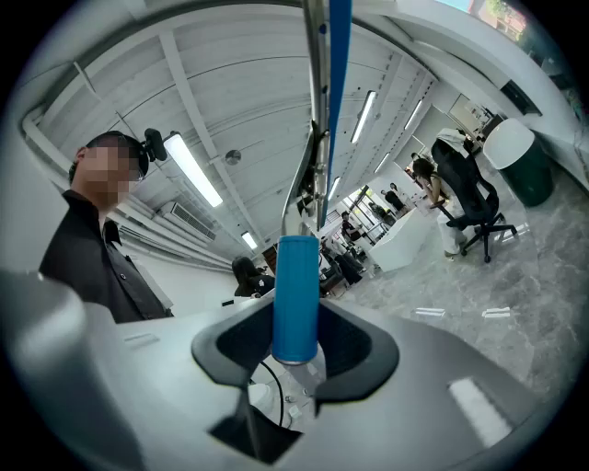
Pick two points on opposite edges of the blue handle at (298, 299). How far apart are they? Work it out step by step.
True size ≈ 2.9 cm
Endpoints: (274, 299), (319, 300)
Apparent size = sqrt((319 - 274)^2 + (300 - 299)^2) = 45 px
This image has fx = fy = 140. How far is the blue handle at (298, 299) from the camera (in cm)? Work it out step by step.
Depth = focal length * true size / apparent size = 140 * 2.9 / 45 = 9.0 cm
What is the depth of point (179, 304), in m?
1.619
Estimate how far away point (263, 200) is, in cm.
304.2
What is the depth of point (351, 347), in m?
0.061
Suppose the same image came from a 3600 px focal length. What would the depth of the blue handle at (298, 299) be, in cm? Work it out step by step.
Depth = focal length * true size / apparent size = 3600 * 2.9 / 45 = 232.0 cm
